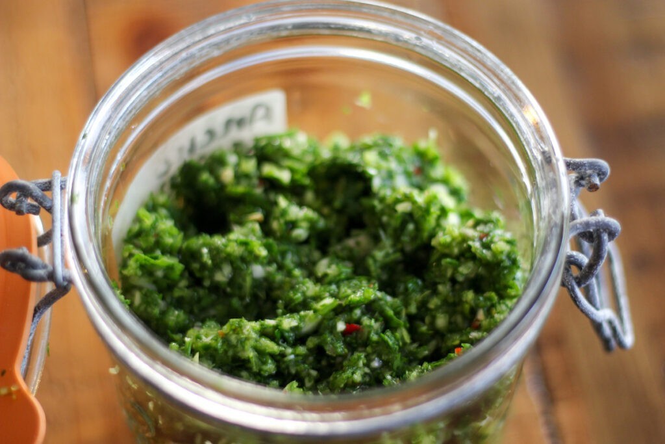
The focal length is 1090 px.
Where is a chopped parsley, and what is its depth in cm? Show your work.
Location: (320, 264)
Opposite edges: (123, 257), (519, 268)
Apparent size = √((519 - 123)² + (268 - 257)²) = 396 px
True size ≈ 7.6 cm
Distance from the camera = focal length × true size / apparent size = 1090 × 7.6 / 396 = 20.9 cm
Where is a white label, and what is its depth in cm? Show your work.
Location: (200, 145)
Opposite edges: (111, 231), (281, 90)
Apparent size = √((281 - 111)² + (231 - 90)²) = 221 px
True size ≈ 4.6 cm
Distance from the camera = focal length × true size / apparent size = 1090 × 4.6 / 221 = 22.7 cm
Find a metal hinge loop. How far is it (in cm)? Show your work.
Location: (594, 258)
Opposite edges: (578, 160), (610, 350)
Apparent size = √((610 - 578)² + (350 - 160)²) = 193 px
True size ≈ 3.6 cm
Distance from the camera = focal length × true size / apparent size = 1090 × 3.6 / 193 = 20.3 cm
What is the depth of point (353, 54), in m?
0.237
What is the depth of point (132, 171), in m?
0.223
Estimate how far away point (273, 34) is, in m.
0.224
